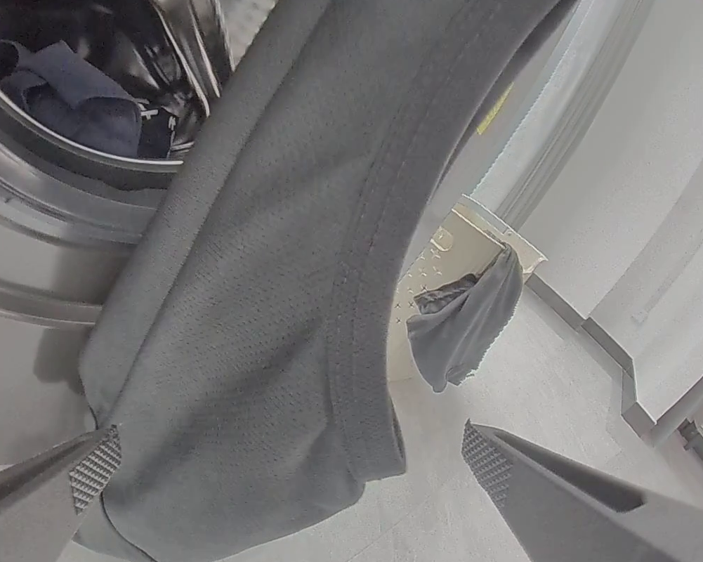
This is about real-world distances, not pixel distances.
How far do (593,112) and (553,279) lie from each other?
1.079 metres

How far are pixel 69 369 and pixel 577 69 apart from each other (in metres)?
2.276

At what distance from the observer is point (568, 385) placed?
1.389m

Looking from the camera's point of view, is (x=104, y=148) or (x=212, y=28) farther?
(x=212, y=28)

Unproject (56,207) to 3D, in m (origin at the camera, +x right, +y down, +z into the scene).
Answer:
(-0.148, -0.036, 0.145)

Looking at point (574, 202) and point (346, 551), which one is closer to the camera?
point (346, 551)

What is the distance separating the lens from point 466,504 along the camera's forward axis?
595 millimetres

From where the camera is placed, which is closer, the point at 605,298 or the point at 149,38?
the point at 149,38

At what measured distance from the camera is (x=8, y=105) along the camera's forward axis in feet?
0.458

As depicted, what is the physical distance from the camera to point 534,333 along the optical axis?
1.675 metres

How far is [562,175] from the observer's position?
2.191 m

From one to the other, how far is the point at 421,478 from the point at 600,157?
2.298 meters

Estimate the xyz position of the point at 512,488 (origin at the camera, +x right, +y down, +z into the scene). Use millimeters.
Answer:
(41, 51, 84)

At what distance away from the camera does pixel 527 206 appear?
2259mm

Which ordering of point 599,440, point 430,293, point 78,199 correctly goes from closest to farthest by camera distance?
point 78,199 < point 430,293 < point 599,440

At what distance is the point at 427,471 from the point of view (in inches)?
23.96

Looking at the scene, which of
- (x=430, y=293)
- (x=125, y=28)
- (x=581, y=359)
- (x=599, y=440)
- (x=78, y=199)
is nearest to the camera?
(x=78, y=199)

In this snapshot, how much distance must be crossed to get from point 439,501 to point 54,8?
867 mm

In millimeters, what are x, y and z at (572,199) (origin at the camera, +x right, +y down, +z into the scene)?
(1430, -490, 2179)

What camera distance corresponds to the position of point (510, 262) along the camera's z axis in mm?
585

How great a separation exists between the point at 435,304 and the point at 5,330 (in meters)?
0.572

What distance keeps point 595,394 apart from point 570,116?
4.766 feet

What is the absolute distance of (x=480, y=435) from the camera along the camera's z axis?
0.101 meters
